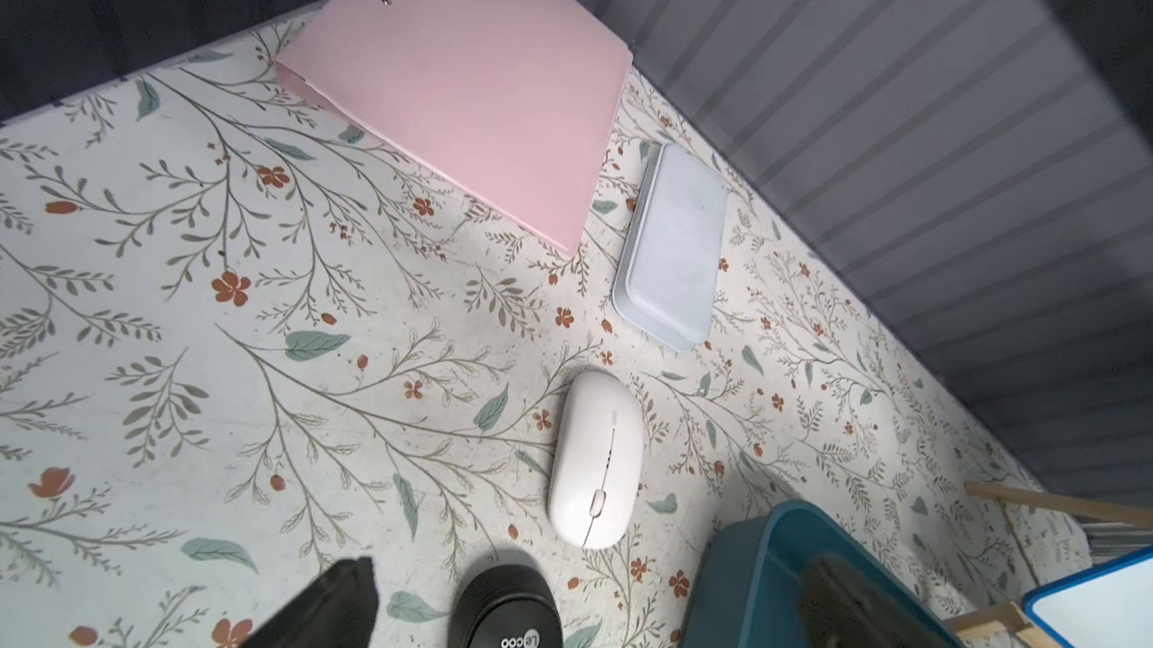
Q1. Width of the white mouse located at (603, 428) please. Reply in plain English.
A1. For the white mouse located at (603, 428), the width is 59 millimeters.

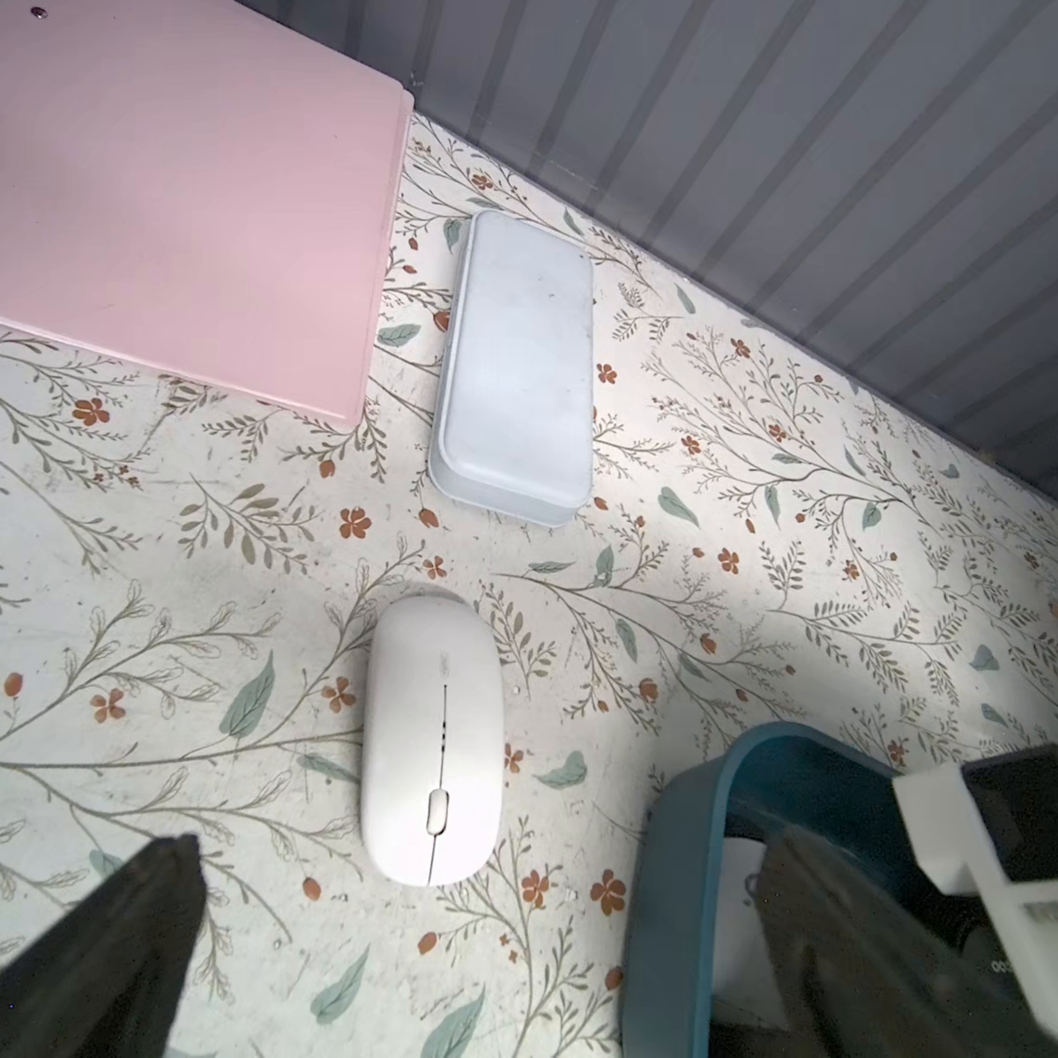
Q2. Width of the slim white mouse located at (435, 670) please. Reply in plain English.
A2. For the slim white mouse located at (435, 670), the width is 56 millimeters.

